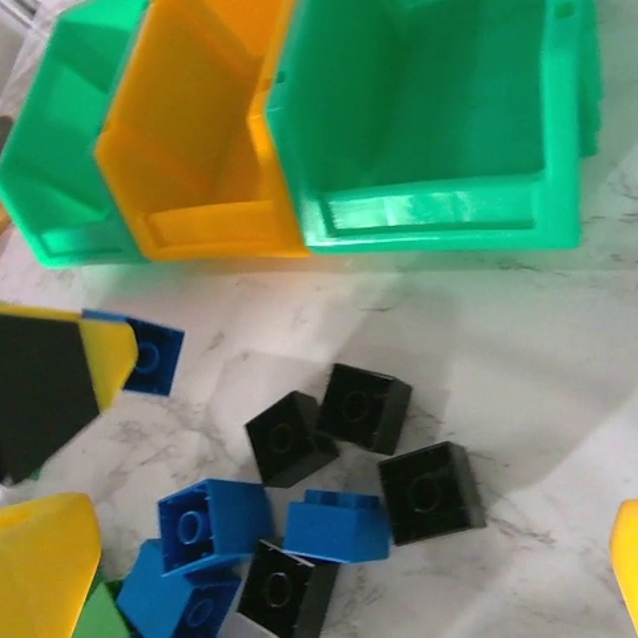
Looking down the gripper's axis, the fingertips are behind the green bin at (x=431, y=134) by 0.22 meters.
In the pointing direction, the distance still to close between the jaws and the black bricks at (x=429, y=492) is 0.08 meters.
In the wrist view, the vertical jog that puts the tool tip in line with the green bin at (x=431, y=134) is 0.05 meters up.
